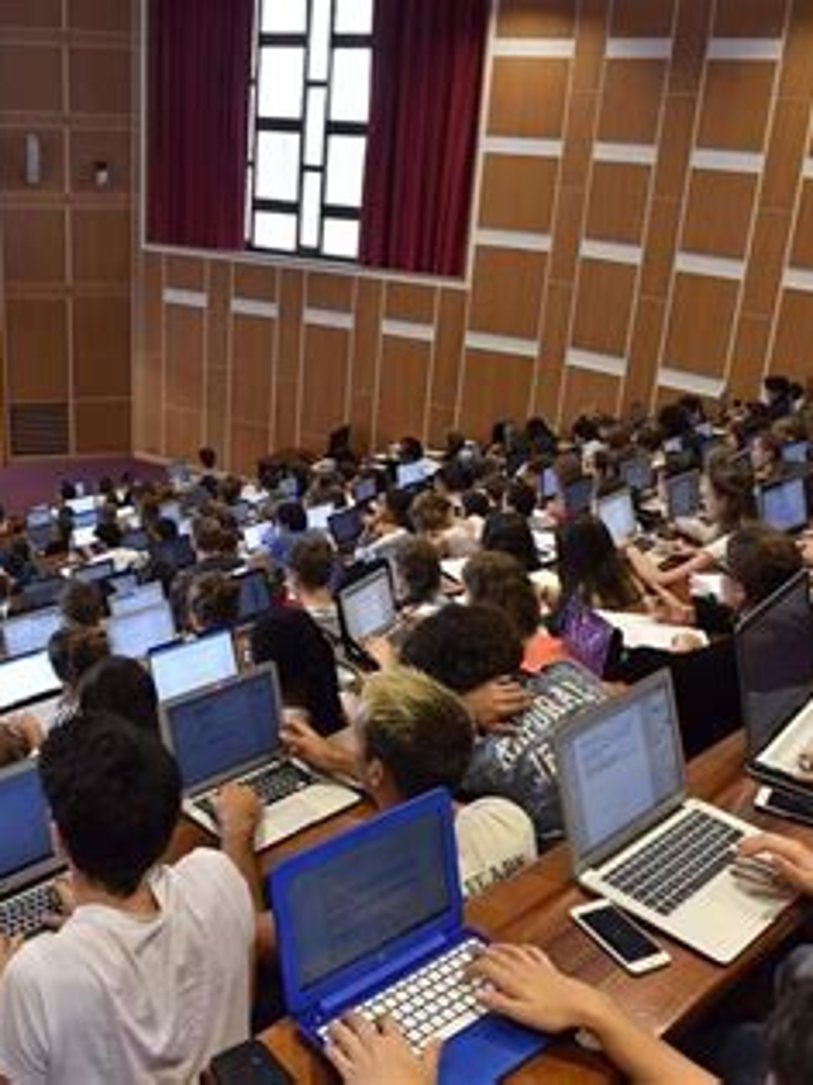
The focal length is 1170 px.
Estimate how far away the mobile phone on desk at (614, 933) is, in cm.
235.5
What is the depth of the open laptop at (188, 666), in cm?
478.9
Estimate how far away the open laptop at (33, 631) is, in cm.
698.4
